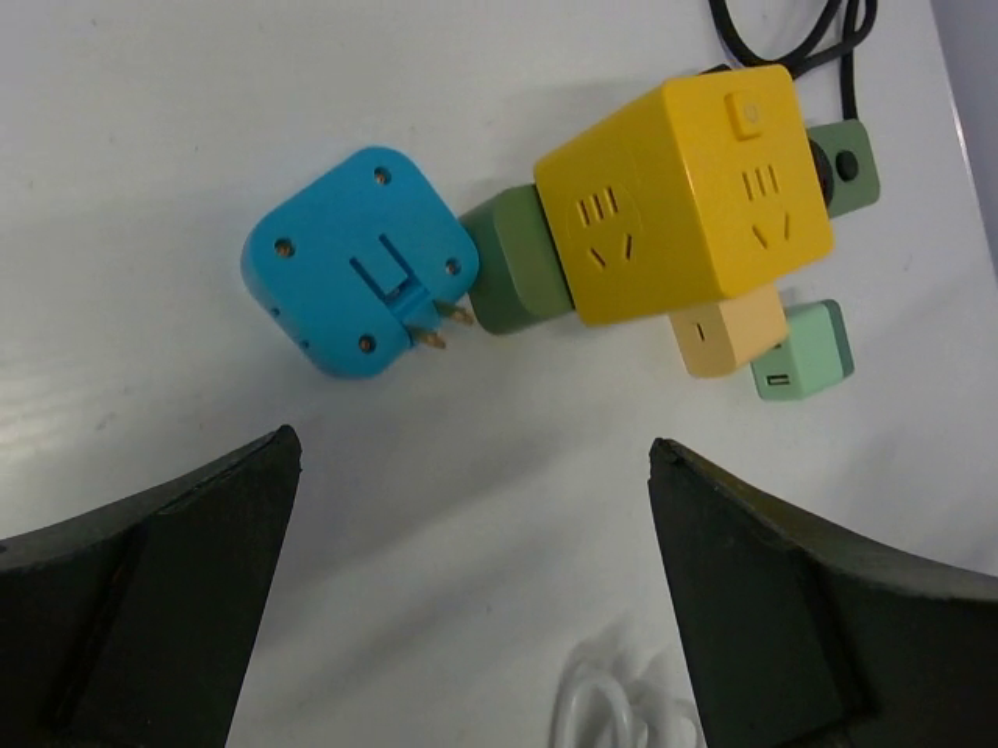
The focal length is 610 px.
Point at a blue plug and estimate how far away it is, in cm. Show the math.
Position in the image: (359, 261)
Endpoints: (286, 332), (448, 210)
Size in the image = √((448 - 286)² + (332 - 210)²) = 203 px
True size ≈ 6.5 cm
Distance from the camera = focal length · true size / size in the image = 610 · 6.5 / 203 = 19.5 cm
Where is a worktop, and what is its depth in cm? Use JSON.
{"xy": [142, 109], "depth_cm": 17.1}
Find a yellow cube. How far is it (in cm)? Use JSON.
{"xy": [679, 197], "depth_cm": 15.8}
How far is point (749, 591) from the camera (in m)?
0.090
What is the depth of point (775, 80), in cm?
17.5
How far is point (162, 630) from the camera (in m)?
0.090
